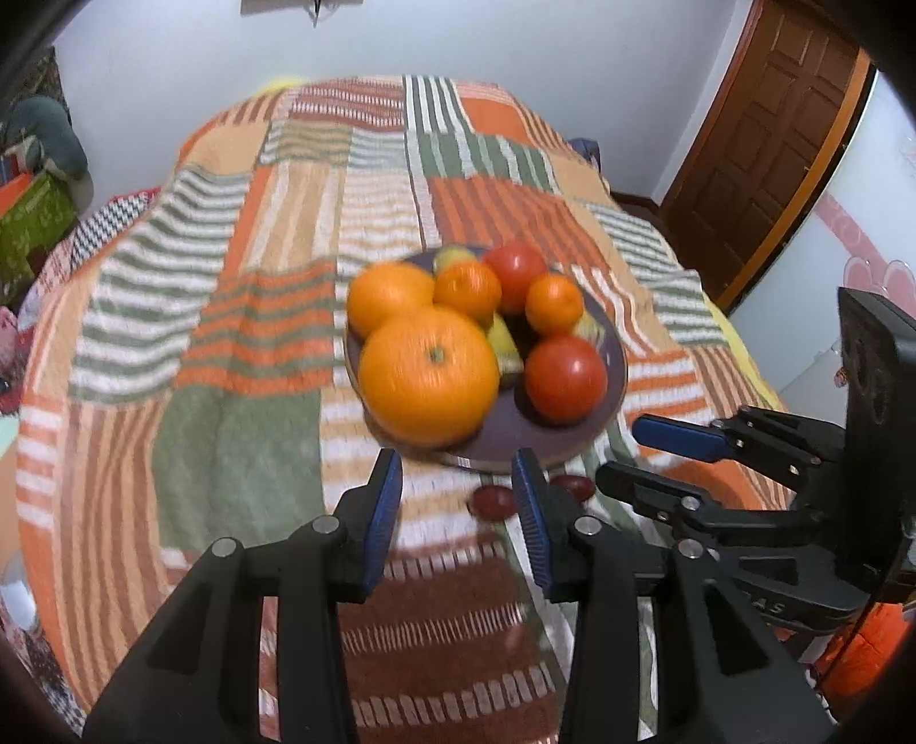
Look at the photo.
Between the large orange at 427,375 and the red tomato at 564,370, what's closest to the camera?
the large orange
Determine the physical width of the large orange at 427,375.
roughly 2.5in
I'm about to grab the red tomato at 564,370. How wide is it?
roughly 1.8in
